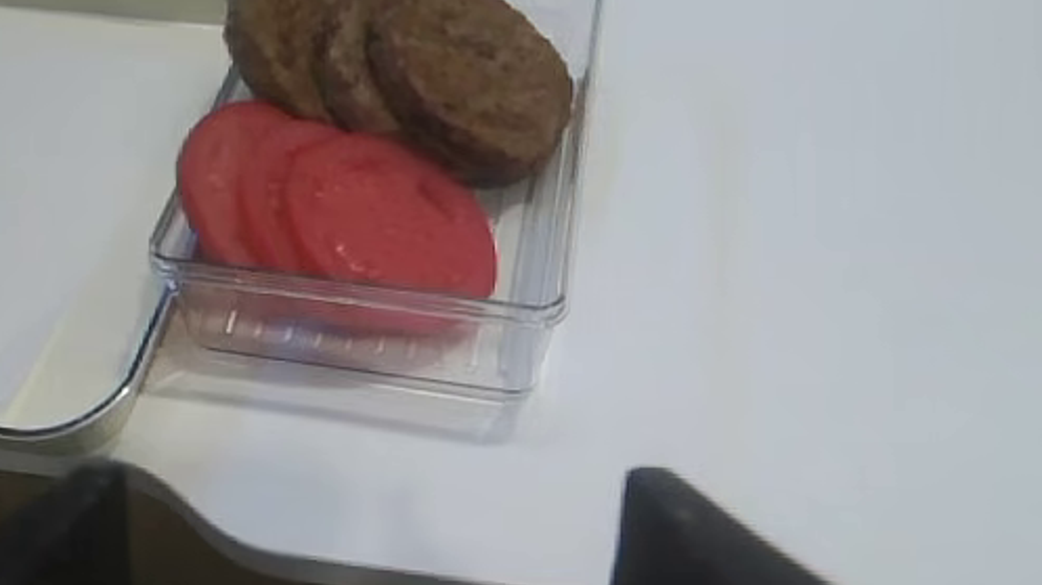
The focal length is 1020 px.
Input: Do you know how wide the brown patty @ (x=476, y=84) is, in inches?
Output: 3.3
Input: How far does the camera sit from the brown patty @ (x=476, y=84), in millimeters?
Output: 391
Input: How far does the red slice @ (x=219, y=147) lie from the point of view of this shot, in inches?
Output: 13.7
